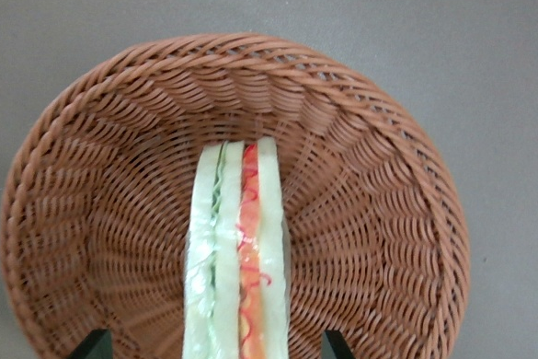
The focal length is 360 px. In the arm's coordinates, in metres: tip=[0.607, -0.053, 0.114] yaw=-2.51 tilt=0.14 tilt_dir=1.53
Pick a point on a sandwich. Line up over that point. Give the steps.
Sandwich: at (236, 290)
Going straight down, the gripper lands at: (219, 335)
Error right in the picture ≈ 0.007 m
Error up in the picture ≈ 0.016 m
Picture right, in the arm's axes = (cos(yaw), sin(yaw)) = (cos(-2.51), sin(-2.51)) = (-0.807, -0.590)
Picture up, in the arm's axes = (-sin(yaw), cos(yaw)) = (0.590, -0.807)
Move = error right × picture right + error up × picture up = 0.007 × (-0.807, -0.590) + 0.016 × (0.590, -0.807) = (0.004, -0.017) m
Target = tip + move = (0.607, -0.053) + (0.004, -0.017) = (0.611, -0.070) m
Length of the move = √(0.004² + (-0.017)²) = 0.017 m
Lined up to begin with (within 0.02 m)? 0.017 < 0.02, so yes
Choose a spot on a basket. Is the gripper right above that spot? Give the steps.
Basket: at (87, 179)
Going straight down, the gripper lands at: (219, 335)
Error right in the picture ≈ -0.106 m
Error up in the picture ≈ 0.055 m
Picture right, in the arm's axes = (cos(yaw), sin(yaw)) = (cos(-2.51), sin(-2.51)) = (-0.807, -0.590)
Picture up, in the arm's axes = (-sin(yaw), cos(yaw)) = (0.590, -0.807)
Move = error right × picture right + error up × picture up = -0.106 × (-0.807, -0.590) + 0.055 × (0.590, -0.807) = (0.118, 0.018) m
Target = tip + move = (0.607, -0.053) + (0.118, 0.018) = (0.725, -0.035) m
Length of the move = √(0.118² + 0.018²) = 0.119 m
Lined up (within 0.02 m)? 0.119 ≥ 0.02, so no
